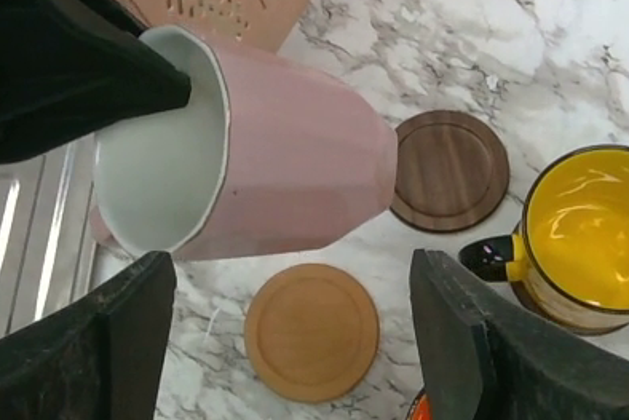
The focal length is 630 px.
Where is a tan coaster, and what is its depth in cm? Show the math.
Location: (312, 316)
Endpoints: (312, 264), (312, 401)
Apparent size = 401 - 264 = 137 px
Physical size: about 8.9 cm
Depth = focal length * physical size / apparent size = 630 * 8.9 / 137 = 40.9 cm
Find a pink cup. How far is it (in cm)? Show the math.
Location: (276, 160)
Endpoints: (237, 255), (255, 52)
Apparent size = sqrt((255 - 237)^2 + (255 - 52)^2) = 204 px
Physical size: about 7.3 cm
Depth = focal length * physical size / apparent size = 630 * 7.3 / 204 = 22.5 cm
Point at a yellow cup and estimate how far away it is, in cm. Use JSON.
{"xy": [610, 243], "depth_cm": 38.6}
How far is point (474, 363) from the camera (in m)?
0.090
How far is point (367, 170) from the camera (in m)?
0.255
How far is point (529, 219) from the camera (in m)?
0.331
